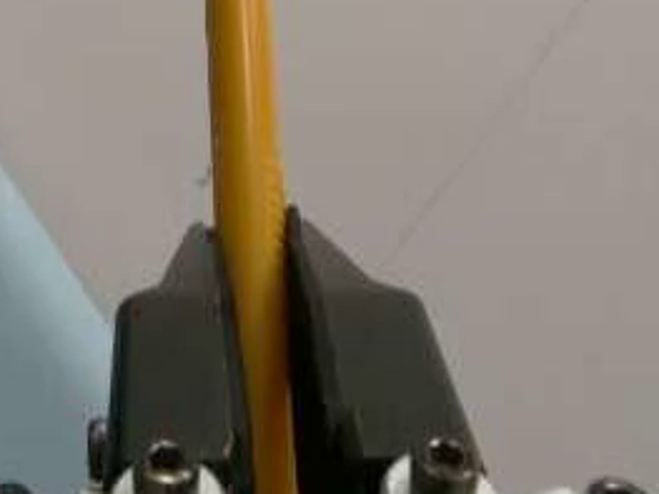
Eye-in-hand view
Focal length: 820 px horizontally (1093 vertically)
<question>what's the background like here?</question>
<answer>a plain greyish surface</answer>
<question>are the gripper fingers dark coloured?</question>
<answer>yes, they're black</answer>
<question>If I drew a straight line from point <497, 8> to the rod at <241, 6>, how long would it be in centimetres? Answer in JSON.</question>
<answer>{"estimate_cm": 62.2}</answer>
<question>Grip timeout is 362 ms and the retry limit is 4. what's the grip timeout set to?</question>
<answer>362 ms</answer>
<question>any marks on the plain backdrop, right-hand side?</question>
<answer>Yes, a faint thin line runs diagonally across it.</answer>
